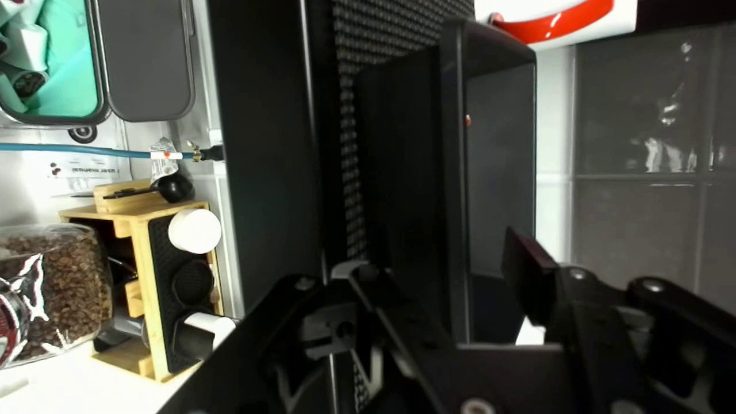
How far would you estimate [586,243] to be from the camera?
0.429m

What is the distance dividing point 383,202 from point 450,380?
11.1 centimetres

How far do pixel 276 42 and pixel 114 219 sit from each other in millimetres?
550

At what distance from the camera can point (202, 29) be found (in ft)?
1.732

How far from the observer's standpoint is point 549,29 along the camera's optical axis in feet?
1.020

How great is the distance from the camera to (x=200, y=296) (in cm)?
66.6

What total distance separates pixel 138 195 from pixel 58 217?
0.489 ft

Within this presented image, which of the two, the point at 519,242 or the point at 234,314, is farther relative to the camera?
the point at 234,314

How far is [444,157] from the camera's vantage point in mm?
154

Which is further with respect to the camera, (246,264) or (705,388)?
(246,264)

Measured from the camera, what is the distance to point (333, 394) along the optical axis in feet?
0.601

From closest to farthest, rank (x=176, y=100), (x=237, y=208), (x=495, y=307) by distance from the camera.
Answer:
(x=237, y=208) < (x=495, y=307) < (x=176, y=100)

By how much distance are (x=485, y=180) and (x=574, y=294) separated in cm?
21.5

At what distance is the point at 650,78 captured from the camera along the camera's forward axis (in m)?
0.375

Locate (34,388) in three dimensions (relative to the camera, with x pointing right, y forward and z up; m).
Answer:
(-0.507, 0.637, -0.272)

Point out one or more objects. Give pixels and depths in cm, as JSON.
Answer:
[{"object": "dark cabinet", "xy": [265, 143], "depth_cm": 16.9}]

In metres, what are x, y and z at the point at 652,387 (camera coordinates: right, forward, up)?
(0.049, 0.074, -0.031)

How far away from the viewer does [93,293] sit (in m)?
0.552
